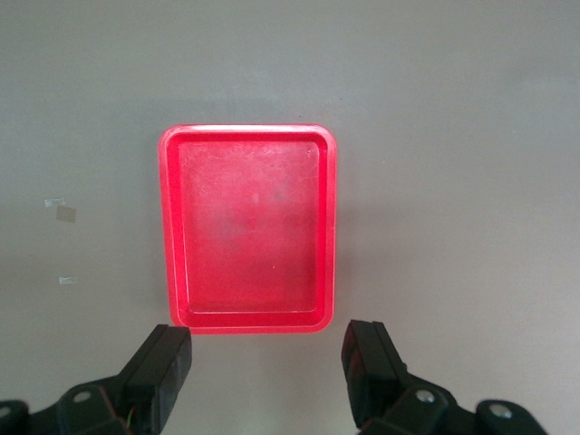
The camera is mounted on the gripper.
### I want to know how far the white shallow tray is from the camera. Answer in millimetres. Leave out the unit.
no white shallow tray in this image

### At what distance from the camera does the red tray appear? Answer in millimetres. Leave out the unit.
519

